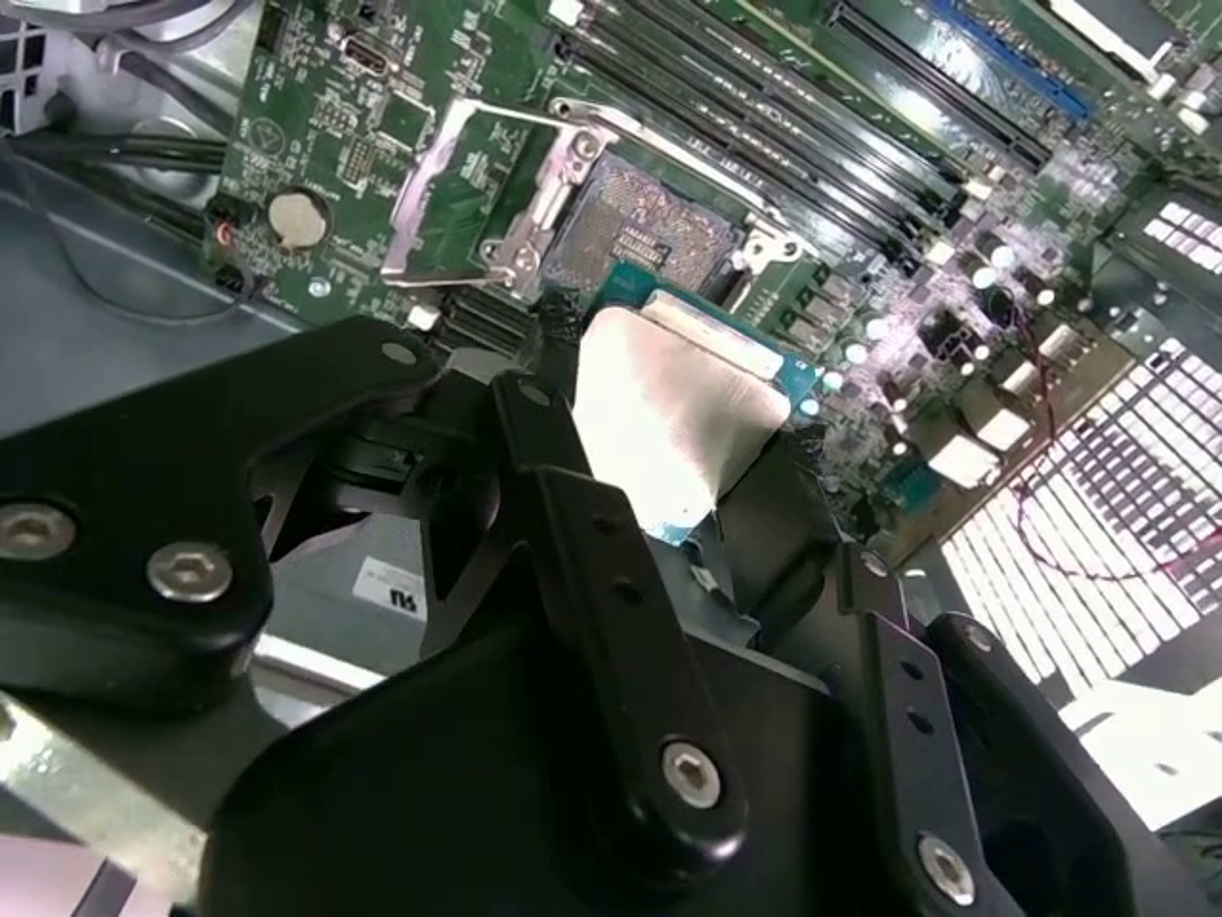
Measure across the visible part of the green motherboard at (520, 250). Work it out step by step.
True span ≈ 32.7 cm
Edge pixels: (209, 250), (1091, 250)
Apparent span = 1091 - 209 = 882 px
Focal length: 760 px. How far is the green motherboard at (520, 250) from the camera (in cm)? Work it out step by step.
Depth = focal length × true span / apparent span = 760 × 32.7 / 882 = 28.2 cm
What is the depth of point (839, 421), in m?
0.319
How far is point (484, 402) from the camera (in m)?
0.112
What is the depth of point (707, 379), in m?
0.143
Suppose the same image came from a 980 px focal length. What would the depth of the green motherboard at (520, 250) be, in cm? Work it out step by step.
Depth = focal length × true span / apparent span = 980 × 32.7 / 882 = 36.3 cm
